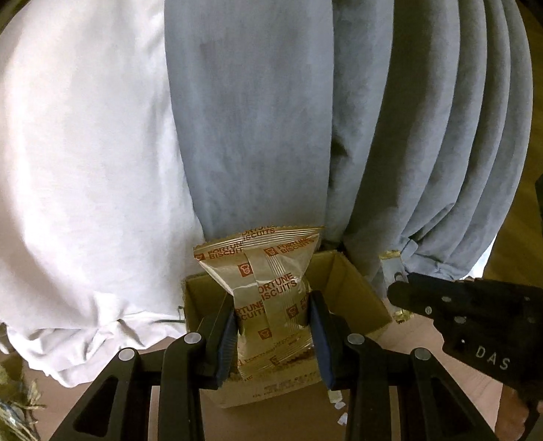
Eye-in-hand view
The surface at (90, 157) sits 13.1 cm from the camera.
The open cardboard box at (353, 282) sits 30.5 cm from the camera.
The surface at (130, 124) sits 15.0 cm from the camera.
The surface at (253, 353) sits 10.0 cm from the camera.
